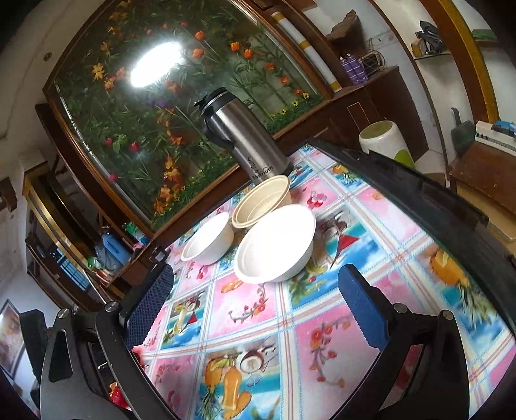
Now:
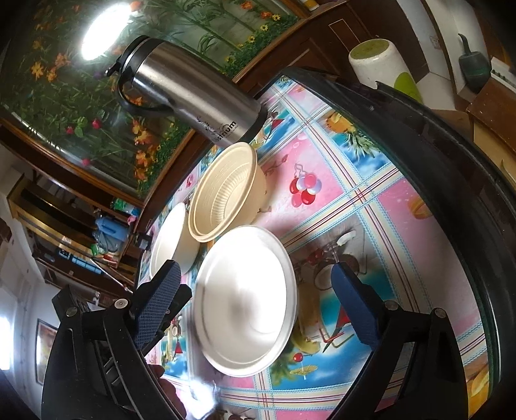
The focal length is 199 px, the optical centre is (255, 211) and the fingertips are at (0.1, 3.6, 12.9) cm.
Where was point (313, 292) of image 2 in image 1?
[321, 242]
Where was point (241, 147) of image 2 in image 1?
[280, 178]
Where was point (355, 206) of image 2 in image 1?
[344, 202]
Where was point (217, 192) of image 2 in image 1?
[254, 207]
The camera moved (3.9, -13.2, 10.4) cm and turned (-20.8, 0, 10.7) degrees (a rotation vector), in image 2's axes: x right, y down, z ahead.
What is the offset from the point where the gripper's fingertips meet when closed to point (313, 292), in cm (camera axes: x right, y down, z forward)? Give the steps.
Same point in image 1: (321, 242)
Lens distortion: small
Corrected for the turn = (321, 242) rotated by (20.8, 0, -10.7) degrees = (320, 156)
Parallax in y = 156 - 292 = -136 px
Pixels from centre = 156 - 211 = -55 px
Depth = (focal length · move down - pixels from centre · move ahead) / parallax = (199 · (-13.2) - (-55) · 10.4) / (-136) = (-2626.8 - (-572)) / (-136) = -2054.8 / (-136) = 15.1 cm
Right of the camera ≈ 4.8 cm
Down from the camera ≈ 6.8 cm
From the fingertips = (right, down, depth) - fingertips = (4.8, 6.8, 15.1) - (0.1, 3.6, 12.9) = (4.7, 3.2, 2.2) cm
If I closed now, would that point be between the fingertips? no
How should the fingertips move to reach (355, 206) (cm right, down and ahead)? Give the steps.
Same point in image 1: (344, 202)
Lens distortion: small
Corrected for the turn = (344, 202) rotated by (20.8, 0, -10.7) degrees = (343, 106)
Parallax in y = 106 - 206 = -100 px
Pixels from centre = 106 - 211 = -105 px
Depth = (focal length · move down - pixels from centre · move ahead) / parallax = (199 · (-13.2) - (-105) · 10.4) / (-100) = (-2626.8 - (-1092)) / (-100) = -1534.8 / (-100) = 15.3 cm
Right of the camera ≈ 8.4 cm
Down from the camera ≈ -0.4 cm
From the fingertips = (right, down, depth) - fingertips = (8.4, -0.4, 15.3) - (0.1, 3.6, 12.9) = (8.3, -4.0, 2.4) cm
If I closed now, would that point be between the fingertips? no
